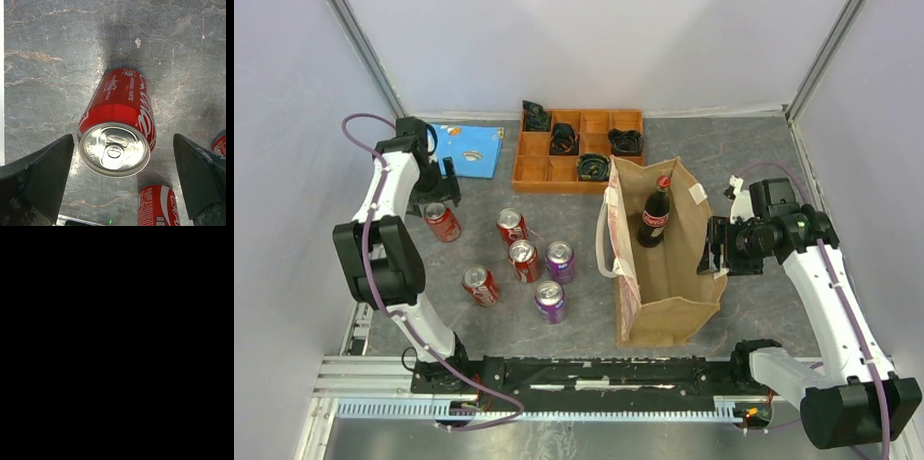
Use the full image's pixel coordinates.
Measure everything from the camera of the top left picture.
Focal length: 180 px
1. how much distance between gripper fingers and the red cola can seen at (118, 110)
27 mm.
